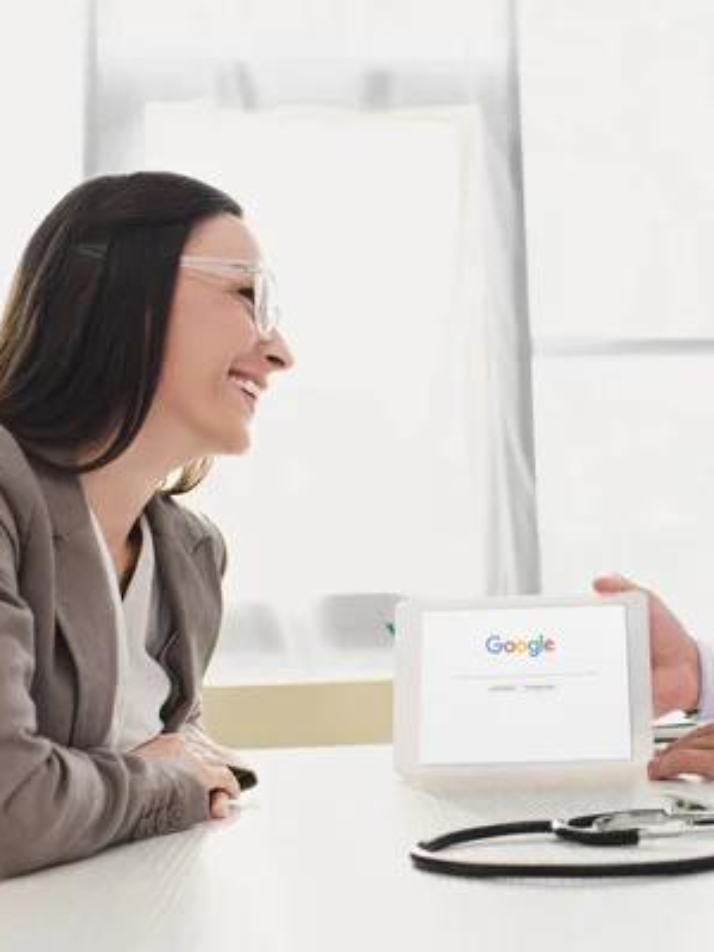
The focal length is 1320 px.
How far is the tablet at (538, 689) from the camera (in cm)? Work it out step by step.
Opposite edges: (392, 696), (652, 696)
Physical span: about 26.7 cm
Span in pixels = 652 - 392 = 260 px
Depth = focal length * physical span / span in pixels = 1320 * 26.7 / 260 = 135.6 cm
